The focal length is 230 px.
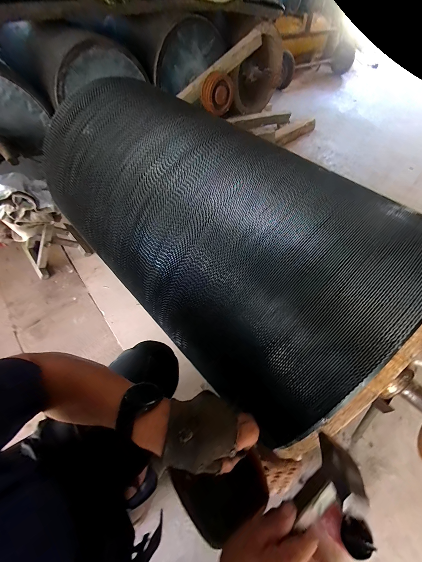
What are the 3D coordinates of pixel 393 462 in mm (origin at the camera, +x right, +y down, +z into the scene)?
(607, 600, 713)

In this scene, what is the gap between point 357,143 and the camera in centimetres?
198.7

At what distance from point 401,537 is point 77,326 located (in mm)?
1275

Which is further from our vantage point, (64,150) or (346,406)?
(64,150)

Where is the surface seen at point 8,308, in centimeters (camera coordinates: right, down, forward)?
(-88.1, 11.9, 106.3)

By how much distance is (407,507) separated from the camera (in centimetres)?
64.1

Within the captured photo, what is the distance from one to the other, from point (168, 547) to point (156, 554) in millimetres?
33

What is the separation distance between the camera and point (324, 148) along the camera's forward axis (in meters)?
1.875

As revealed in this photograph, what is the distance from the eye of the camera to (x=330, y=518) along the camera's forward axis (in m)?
0.594

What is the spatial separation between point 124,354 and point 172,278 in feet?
0.830

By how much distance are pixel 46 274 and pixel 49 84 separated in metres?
0.929

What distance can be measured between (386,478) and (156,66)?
227.4cm

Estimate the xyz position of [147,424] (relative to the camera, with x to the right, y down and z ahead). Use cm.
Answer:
(-7.7, 18.0, 29.2)

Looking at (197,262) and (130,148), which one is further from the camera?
(130,148)

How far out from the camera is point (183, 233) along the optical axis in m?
0.426

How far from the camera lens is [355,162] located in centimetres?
176.4

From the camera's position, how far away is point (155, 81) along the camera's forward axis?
149.2 cm

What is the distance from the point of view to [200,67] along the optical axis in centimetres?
160.1

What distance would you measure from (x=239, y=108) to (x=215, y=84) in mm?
400

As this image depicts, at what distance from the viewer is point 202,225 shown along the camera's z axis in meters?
0.406

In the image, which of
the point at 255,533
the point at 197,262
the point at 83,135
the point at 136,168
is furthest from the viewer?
the point at 83,135

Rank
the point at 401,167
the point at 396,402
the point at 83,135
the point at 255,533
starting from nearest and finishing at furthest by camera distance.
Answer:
1. the point at 255,533
2. the point at 83,135
3. the point at 396,402
4. the point at 401,167

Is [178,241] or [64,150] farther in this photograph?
[64,150]
